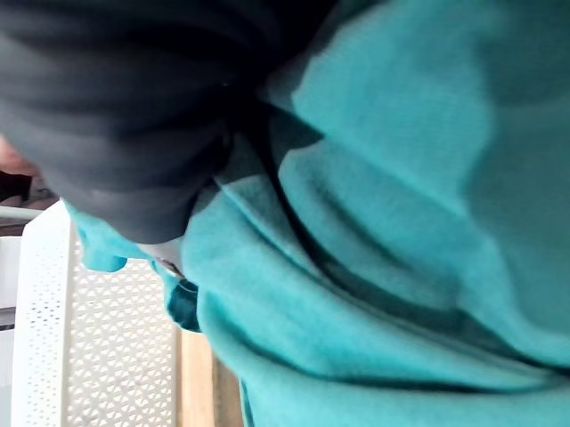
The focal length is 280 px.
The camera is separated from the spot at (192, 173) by 6.9cm.
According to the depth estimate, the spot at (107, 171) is 6.3cm from the camera.
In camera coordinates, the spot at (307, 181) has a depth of 6.3cm.
